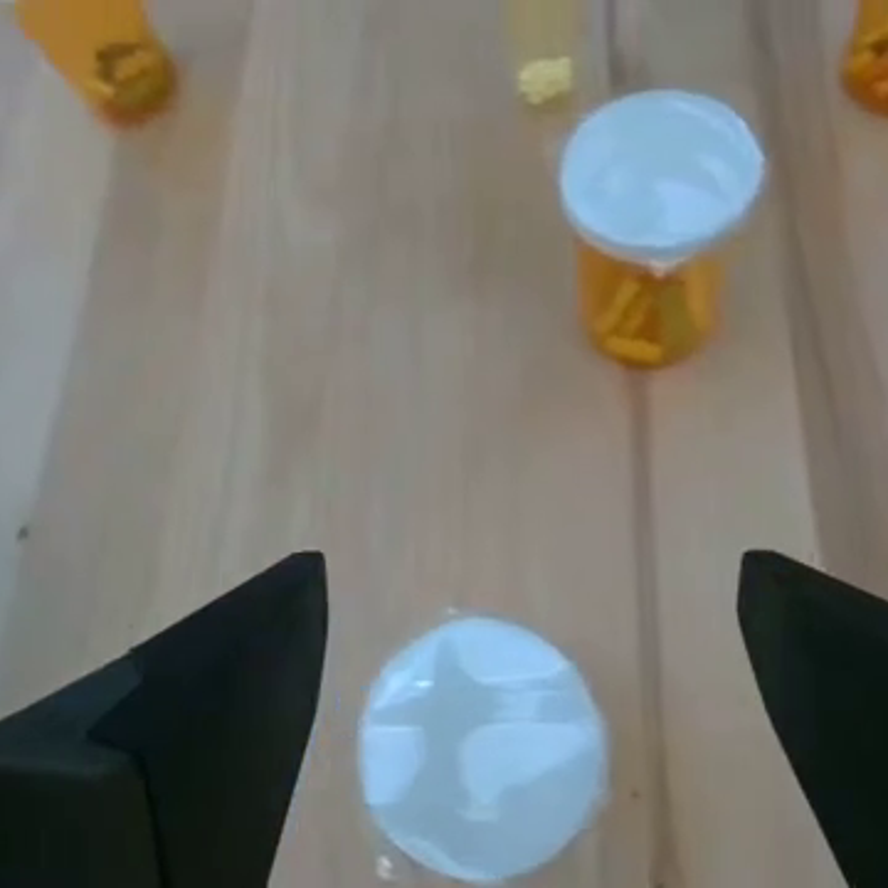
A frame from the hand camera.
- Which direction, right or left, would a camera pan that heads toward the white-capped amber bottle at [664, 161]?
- right
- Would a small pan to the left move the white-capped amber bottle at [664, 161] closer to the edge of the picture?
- yes
